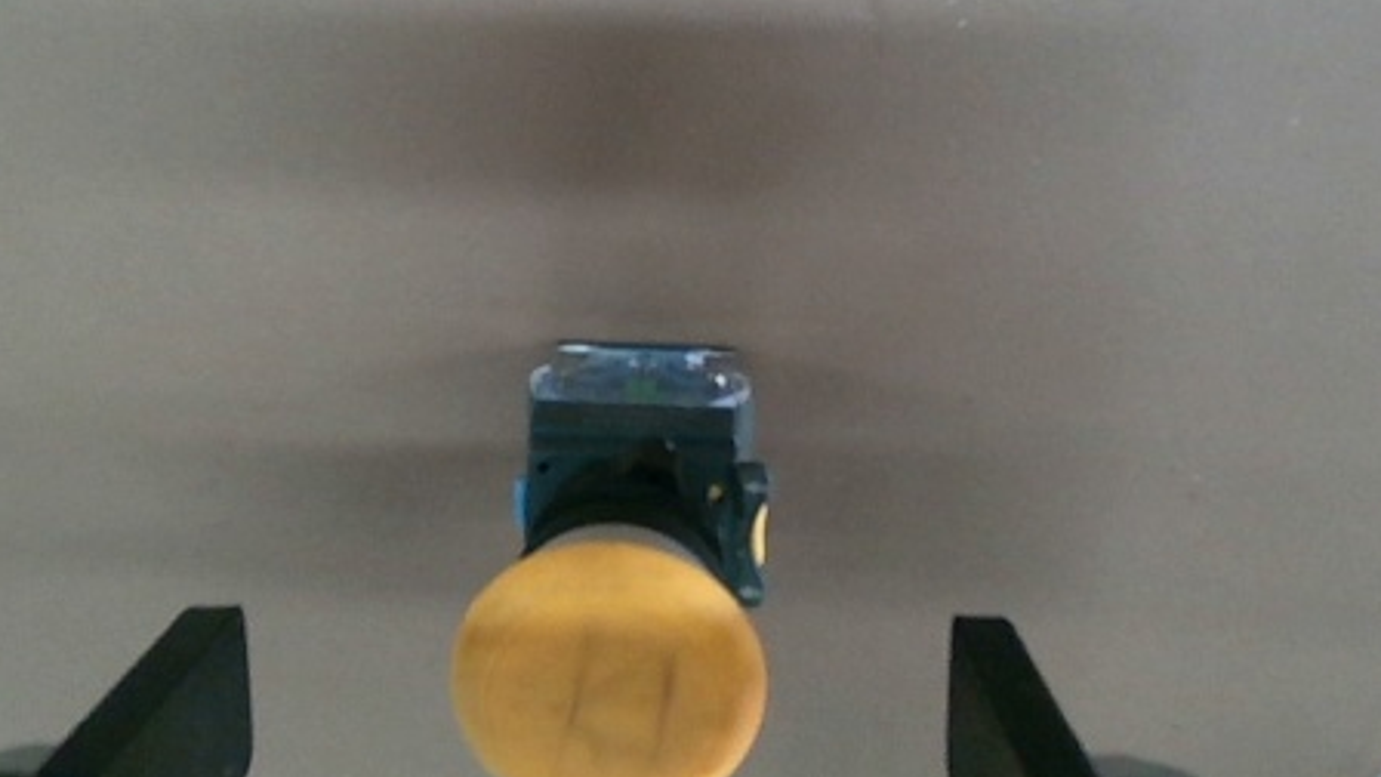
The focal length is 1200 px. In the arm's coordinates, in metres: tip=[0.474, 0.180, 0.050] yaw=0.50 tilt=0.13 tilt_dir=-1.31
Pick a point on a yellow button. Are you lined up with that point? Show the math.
Yellow button: pixel (608, 682)
Going straight down, the gripper lands at: (610, 645)
Error right in the image ≈ 0.003 m
Error up in the image ≈ 0.011 m, ignoring height (the point only appears below the landing spot because of the viewpoint)
Image right, in the arm's axes = (cos(yaw), sin(yaw)) = (cos(0.50), sin(0.50)) = (0.878, 0.479)
Image up, in the arm's axes = (-sin(yaw), cos(yaw)) = (-0.479, 0.878)
Move = error right * image right + error up * image up = 0.003 * (0.878, 0.479) + 0.011 * (-0.479, 0.878) = (-0.003, 0.011) m
Target = tip + move = (0.474, 0.180) + (-0.003, 0.011) = (0.471, 0.191) m
Length of the move = sqrt((-0.003)^2 + 0.011^2) = 0.011 m
Lined up (within 0.02 m)? 0.011 < 0.02, so yes
